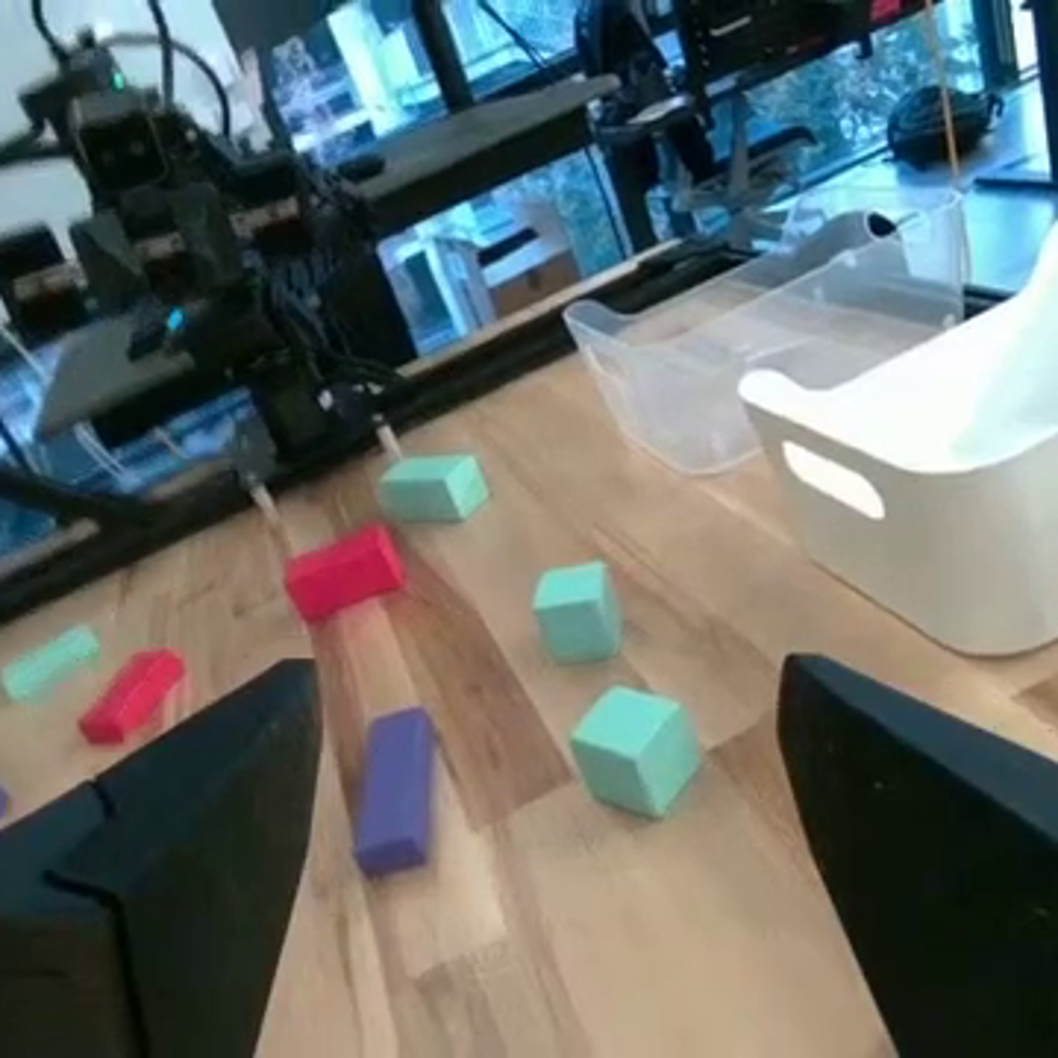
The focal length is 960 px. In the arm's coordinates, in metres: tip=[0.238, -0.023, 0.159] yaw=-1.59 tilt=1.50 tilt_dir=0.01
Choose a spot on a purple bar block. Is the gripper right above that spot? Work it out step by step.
Purple bar block: at (398, 777)
Where the gripper would land: below the picture
Error right in the picture ≈ -0.106 m
Error up in the picture ≈ 0.209 m
Picture right, in the arm's axes = (cos(yaw), sin(yaw)) = (cos(-1.59), sin(-1.59)) = (-0.019, -1.000)
Picture up, in the arm's axes = (-sin(yaw), cos(yaw)) = (1.000, -0.019)
Move = error right × picture right + error up × picture up = -0.106 × (-0.019, -1.000) + 0.209 × (1.000, -0.019) = (0.211, 0.102) m
New position = tip + move = (0.238, -0.023) + (0.211, 0.102) = (0.449, 0.079) m
Distance to move = √(0.211² + 0.102²) = 0.234 m
Lined up (within 0.02 m)? 0.234 ≥ 0.02, so no
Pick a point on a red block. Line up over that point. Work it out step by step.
Red block: at (351, 571)
Where the gripper would land: below the picture
Error right in the picture ≈ -0.141 m
Error up in the picture ≈ 0.384 m
Picture right, in the arm's axes = (cos(yaw), sin(yaw)) = (cos(-1.59), sin(-1.59)) = (-0.019, -1.000)
Picture up, in the arm's axes = (-sin(yaw), cos(yaw)) = (1.000, -0.019)
Move = error right × picture right + error up × picture up = -0.141 × (-0.019, -1.000) + 0.384 × (1.000, -0.019) = (0.387, 0.134) m
New position = tip + move = (0.238, -0.023) + (0.387, 0.134) = (0.625, 0.111) m
Distance to move = √(0.387² + 0.134²) = 0.410 m
Lined up to begin with (within 0.02 m)? 0.410 ≥ 0.02, so no
